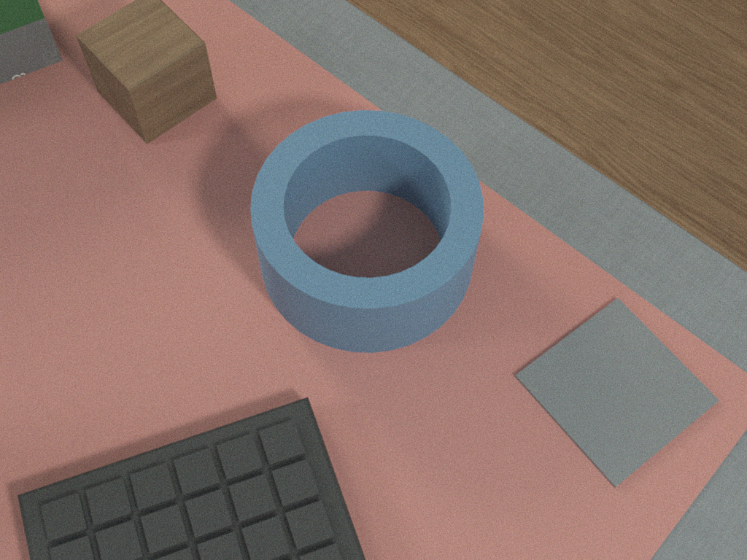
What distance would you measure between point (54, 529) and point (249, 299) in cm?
13.7

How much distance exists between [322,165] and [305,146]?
0.056 feet

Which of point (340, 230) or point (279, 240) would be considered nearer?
point (279, 240)

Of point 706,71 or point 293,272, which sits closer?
point 293,272

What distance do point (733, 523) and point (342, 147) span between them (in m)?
0.244

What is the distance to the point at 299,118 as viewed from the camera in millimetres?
515

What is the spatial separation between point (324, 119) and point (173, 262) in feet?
0.338

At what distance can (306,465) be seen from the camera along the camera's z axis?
0.409m

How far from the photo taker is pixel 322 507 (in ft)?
1.316

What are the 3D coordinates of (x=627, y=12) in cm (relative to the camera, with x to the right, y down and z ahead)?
(44.2, -46.5, 166.5)

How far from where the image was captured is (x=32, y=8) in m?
0.492

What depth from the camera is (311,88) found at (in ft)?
1.721

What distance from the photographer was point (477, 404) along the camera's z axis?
44.1cm

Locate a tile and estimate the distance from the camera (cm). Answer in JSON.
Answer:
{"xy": [616, 391], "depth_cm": 44.2}

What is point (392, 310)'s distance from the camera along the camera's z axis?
41.4 cm

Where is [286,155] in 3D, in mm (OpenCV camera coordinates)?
(-41, -58, 446)

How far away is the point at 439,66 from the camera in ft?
1.751

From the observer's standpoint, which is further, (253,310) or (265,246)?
(253,310)
